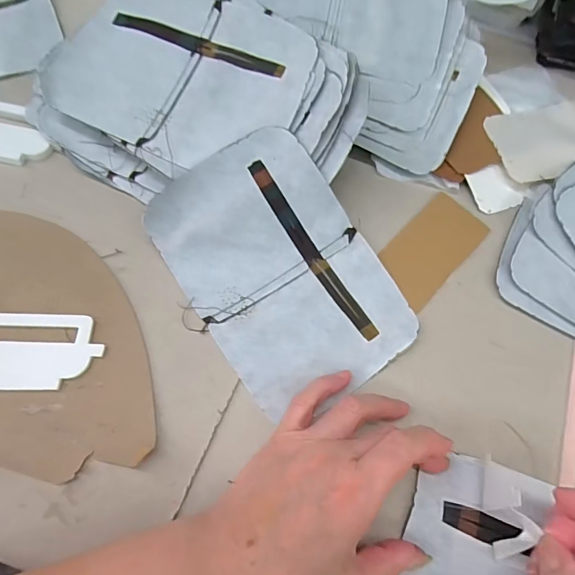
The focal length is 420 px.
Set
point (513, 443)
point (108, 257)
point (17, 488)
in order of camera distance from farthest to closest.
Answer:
point (108, 257)
point (513, 443)
point (17, 488)

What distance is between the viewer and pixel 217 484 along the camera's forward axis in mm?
261

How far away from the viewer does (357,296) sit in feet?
1.027

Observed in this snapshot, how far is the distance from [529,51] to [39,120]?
454mm

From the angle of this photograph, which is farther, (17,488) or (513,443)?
(513,443)

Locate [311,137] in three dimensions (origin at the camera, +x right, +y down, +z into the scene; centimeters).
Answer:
(1.7, -10.8, 30.5)

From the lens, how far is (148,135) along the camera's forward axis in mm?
315

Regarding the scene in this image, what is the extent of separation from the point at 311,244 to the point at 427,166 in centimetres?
12.2

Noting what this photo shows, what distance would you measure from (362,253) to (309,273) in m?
0.043

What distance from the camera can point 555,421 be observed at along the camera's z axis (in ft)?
0.935

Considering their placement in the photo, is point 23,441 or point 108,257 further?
point 108,257

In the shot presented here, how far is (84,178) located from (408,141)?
26.3 cm

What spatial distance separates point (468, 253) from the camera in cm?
33.2

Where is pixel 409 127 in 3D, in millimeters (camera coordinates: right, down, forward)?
(100, -131, 345)

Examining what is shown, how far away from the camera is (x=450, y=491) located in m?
0.262

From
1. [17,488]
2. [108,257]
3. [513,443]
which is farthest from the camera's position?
[108,257]

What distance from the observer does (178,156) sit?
1.011 feet

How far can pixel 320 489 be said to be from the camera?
21.6cm

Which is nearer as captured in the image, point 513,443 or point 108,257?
point 513,443

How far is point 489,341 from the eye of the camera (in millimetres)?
307

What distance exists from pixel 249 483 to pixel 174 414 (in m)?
0.068

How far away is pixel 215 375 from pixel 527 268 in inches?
9.70

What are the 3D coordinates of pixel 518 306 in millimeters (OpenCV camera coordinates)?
(172, 14, 313)
